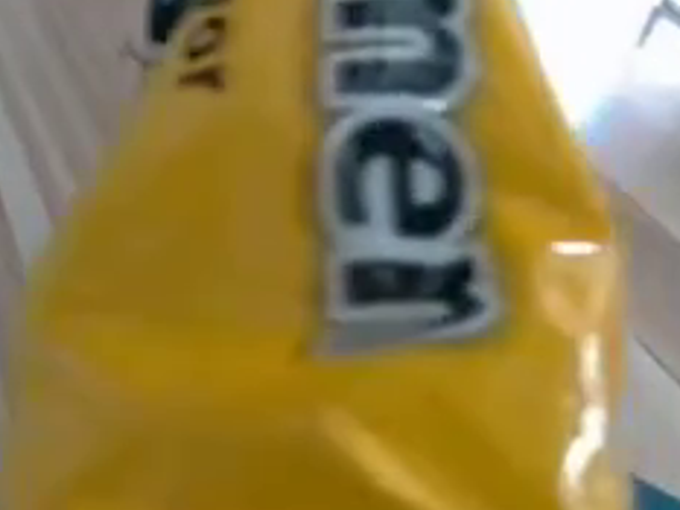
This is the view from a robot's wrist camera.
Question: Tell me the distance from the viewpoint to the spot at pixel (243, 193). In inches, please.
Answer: 2.8 inches

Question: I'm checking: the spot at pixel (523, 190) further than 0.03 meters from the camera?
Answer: yes

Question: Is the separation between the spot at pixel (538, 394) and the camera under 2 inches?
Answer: no

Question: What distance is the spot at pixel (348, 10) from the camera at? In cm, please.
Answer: 7.5 centimeters

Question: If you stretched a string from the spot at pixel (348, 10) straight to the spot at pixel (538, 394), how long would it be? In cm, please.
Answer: 3.3 centimeters

